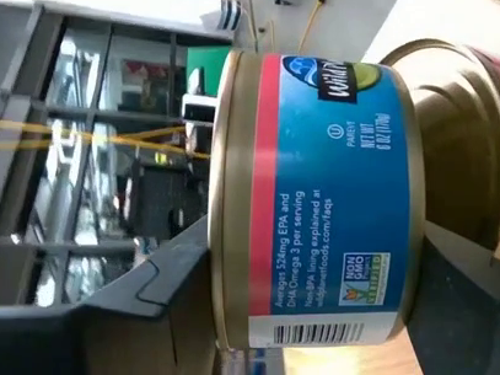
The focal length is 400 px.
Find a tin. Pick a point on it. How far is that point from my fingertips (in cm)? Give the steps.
Where the fingertips would meet: pixel (314, 224), depth ≈ 10.9 cm
Tin: pixel (315, 205), depth ≈ 8.0 cm
Ahead = object depth − fingertip depth = 8.0 − 10.9 = -2.9 cm
Right of the fingertips ≈ -0.3 cm
Down from the fingertips ≈ -0.9 cm
Straight-line distance = √(ahead² + right² + down²) = √((-2.9)² + (-0.3)² + (-0.9)²) = 3.1 cm
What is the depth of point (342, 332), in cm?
8.8
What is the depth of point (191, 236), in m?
0.09
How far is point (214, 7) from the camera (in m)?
4.46
